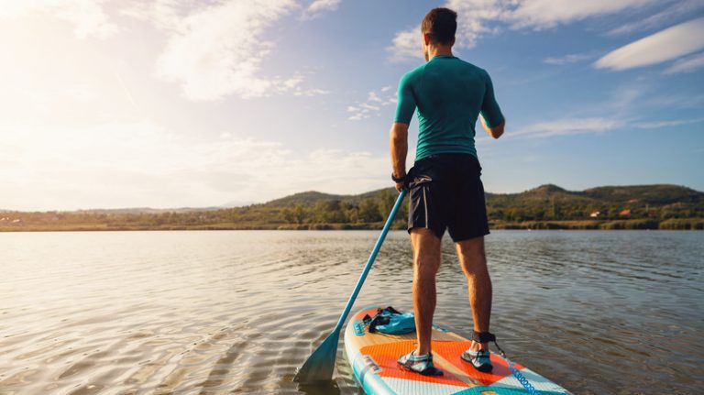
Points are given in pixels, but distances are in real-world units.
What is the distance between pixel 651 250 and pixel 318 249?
25.9 meters

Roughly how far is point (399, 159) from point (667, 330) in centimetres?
676

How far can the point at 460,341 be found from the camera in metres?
5.07

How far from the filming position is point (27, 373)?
196 inches

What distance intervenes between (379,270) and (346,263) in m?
3.82

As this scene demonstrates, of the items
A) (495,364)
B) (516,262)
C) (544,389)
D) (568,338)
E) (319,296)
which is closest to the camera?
(544,389)

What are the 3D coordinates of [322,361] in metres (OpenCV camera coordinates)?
(-0.37, 2.02, 4.83)

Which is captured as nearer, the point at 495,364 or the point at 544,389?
the point at 544,389

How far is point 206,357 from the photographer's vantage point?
221 inches

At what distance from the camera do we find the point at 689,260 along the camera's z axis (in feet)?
73.1

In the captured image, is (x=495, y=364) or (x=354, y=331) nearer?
(x=495, y=364)

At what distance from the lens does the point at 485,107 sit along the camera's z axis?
4645 mm

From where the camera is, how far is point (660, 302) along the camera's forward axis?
9961 mm

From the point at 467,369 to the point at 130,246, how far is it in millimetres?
39401

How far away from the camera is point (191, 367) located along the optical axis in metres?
5.20

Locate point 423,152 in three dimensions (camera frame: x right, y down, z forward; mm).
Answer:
(785, -497, 4340)

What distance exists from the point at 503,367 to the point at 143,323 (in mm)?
6838

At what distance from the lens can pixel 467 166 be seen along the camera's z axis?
13.7 ft

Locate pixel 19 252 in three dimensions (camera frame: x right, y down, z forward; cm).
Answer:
(-2558, 423, 3022)

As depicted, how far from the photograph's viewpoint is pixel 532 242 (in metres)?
42.6

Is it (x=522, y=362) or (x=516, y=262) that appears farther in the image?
(x=516, y=262)

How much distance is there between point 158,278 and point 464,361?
1387 centimetres

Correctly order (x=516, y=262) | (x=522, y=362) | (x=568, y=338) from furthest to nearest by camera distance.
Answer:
(x=516, y=262) → (x=568, y=338) → (x=522, y=362)
